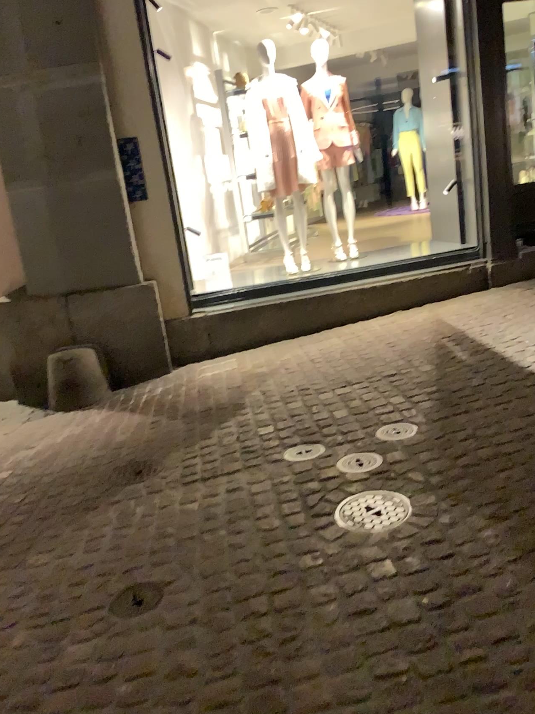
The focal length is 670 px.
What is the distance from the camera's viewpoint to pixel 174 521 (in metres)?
2.89

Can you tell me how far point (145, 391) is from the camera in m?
4.76

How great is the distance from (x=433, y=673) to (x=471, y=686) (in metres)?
0.10

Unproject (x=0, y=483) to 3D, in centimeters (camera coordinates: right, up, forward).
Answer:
(-148, -70, 374)

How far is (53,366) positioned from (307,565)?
3162 mm

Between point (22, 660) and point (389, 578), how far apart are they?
3.93 ft

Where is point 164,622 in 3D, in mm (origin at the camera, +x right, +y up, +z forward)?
(-331, -858, 2201)

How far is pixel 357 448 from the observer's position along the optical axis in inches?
127

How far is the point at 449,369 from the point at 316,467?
129 centimetres

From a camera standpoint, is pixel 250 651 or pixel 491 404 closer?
pixel 250 651

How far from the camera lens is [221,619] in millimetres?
2156

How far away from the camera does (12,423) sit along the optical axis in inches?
187

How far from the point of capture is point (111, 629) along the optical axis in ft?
7.31

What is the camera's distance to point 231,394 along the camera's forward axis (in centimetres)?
431

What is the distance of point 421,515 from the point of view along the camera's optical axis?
2525 millimetres

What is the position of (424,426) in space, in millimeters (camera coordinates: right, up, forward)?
(771, -341, 3306)

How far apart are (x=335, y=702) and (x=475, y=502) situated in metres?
1.05

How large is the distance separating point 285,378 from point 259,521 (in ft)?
5.74

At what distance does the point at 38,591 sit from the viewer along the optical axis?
8.42 feet
